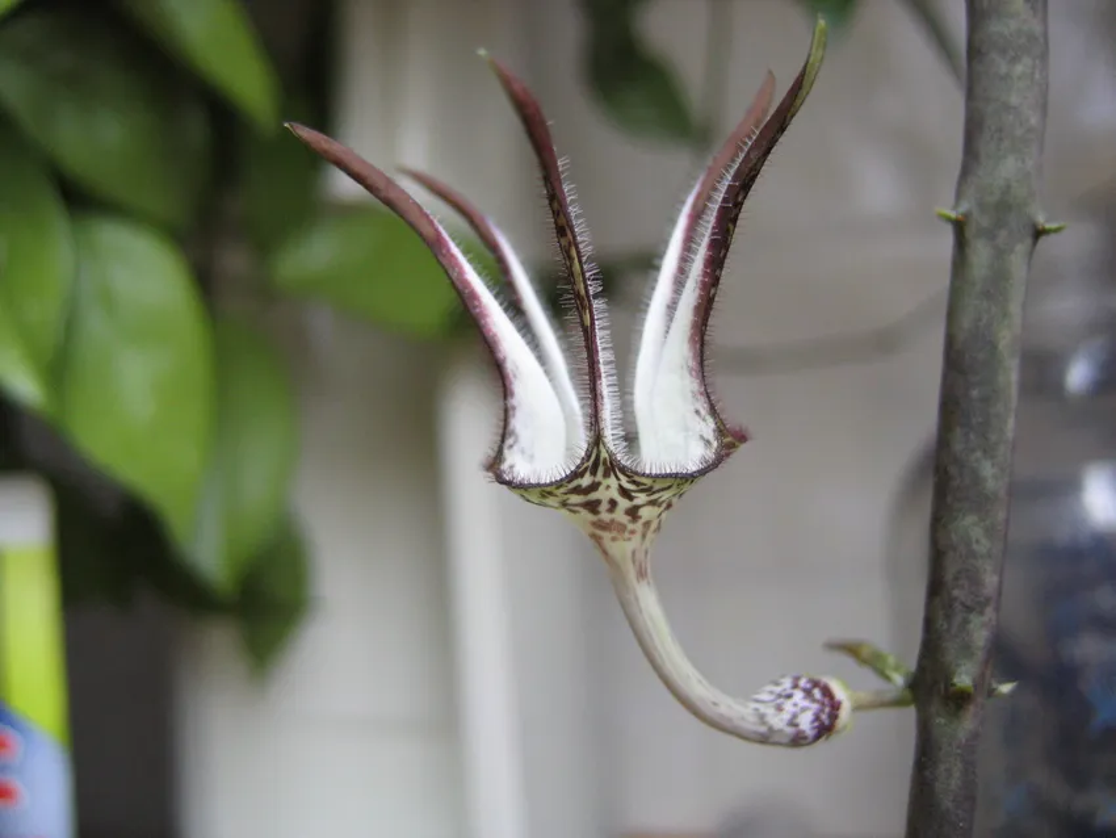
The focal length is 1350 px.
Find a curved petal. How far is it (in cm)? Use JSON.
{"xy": [696, 300], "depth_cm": 9.3}
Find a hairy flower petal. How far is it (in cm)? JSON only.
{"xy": [573, 260], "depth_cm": 9.0}
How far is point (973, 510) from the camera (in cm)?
9.4
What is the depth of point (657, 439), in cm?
9.7
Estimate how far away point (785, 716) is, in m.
0.095
